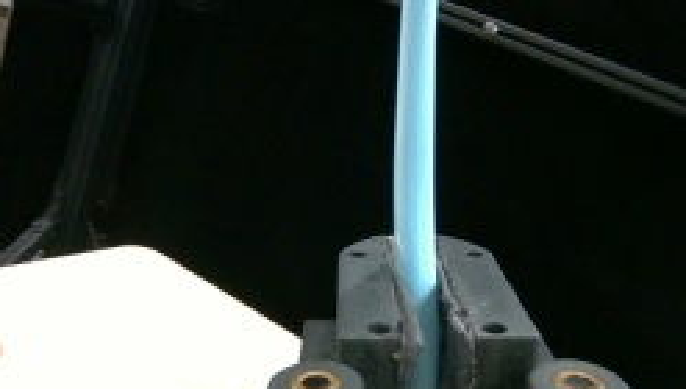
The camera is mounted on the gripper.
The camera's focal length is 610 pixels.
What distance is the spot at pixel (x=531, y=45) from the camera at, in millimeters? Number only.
905
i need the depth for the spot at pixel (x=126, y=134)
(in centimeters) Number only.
133.0
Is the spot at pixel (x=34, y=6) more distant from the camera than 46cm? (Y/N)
Y
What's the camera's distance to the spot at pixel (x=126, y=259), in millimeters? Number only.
597
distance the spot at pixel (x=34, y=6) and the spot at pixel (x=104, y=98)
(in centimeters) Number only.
21.1
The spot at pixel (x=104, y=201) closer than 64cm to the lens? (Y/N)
N
